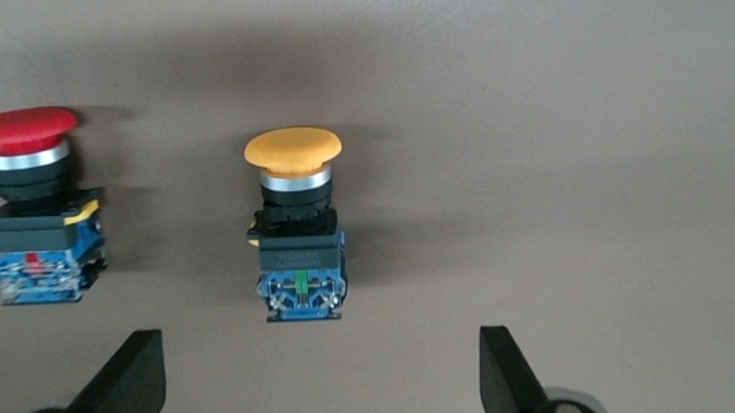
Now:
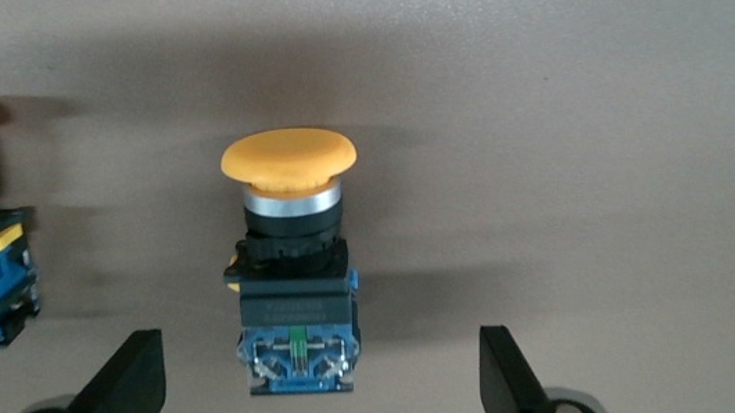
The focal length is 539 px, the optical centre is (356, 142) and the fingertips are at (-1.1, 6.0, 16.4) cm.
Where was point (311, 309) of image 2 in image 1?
[310, 258]
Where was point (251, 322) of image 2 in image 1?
[267, 267]
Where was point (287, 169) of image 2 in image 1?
[292, 158]
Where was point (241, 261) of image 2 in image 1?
[259, 224]
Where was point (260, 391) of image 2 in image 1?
[273, 319]
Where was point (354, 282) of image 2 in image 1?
[341, 239]
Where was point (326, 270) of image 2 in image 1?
[321, 230]
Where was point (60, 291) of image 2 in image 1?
[124, 250]
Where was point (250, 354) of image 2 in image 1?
[266, 291]
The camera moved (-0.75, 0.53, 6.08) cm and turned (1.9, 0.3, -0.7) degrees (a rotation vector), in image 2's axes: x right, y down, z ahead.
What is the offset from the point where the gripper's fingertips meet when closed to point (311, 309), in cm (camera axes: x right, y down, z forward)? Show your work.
In image 1: (310, 258)
Lens distortion: small
With the camera's turn undone = (310, 258) rotated by (-1.9, -0.3, 0.7) degrees = (305, 276)
Shift in y = 276 - 309 = -33 px
Pixels from centre = 276 - 142 = 134 px
Depth = (focal length · move down - pixels from centre · move ahead) / shift = (539 · 0.53 - 134 · 6.08) / (-33) = (285.67 - 814.72) / (-33) = -529.05 / (-33) = 16.0 cm
Right of the camera = (x - centre x) · depth / focal length = (311 - 356) · 16.0 / 539 = -1.3 cm
Down from the camera = (y - centre y) · depth / focal length = (309 - 142) · 16.0 / 539 = 5.0 cm
From the fingertips = (right, down, depth) - fingertips = (-1.3, 5.0, 16.0) - (-1.1, 6.0, 16.4) = (-0.2, -1.0, -0.4) cm
Is that point where the fingertips would close? maybe
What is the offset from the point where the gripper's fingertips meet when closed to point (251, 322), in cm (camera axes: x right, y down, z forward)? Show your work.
In image 1: (267, 267)
Lens distortion: small
With the camera's turn undone = (267, 267) rotated by (-1.9, -0.3, 0.7) degrees = (262, 285)
Shift in y = 285 - 322 = -37 px
Pixels from centre = 285 - 142 = 143 px
Depth = (focal length · move down - pixels from centre · move ahead) / shift = (539 · 0.53 - 143 · 6.08) / (-37) = (285.67 - 869.44) / (-37) = -583.77 / (-37) = 15.8 cm
Right of the camera = (x - centre x) · depth / focal length = (251 - 356) · 15.8 / 539 = -3.1 cm
Down from the camera = (y - centre y) · depth / focal length = (322 - 142) · 15.8 / 539 = 5.3 cm
From the fingertips = (right, down, depth) - fingertips = (-3.1, 5.3, 15.8) - (-1.1, 6.0, 16.4) = (-2.0, -0.7, -0.6) cm
Is that point where the fingertips would close? maybe
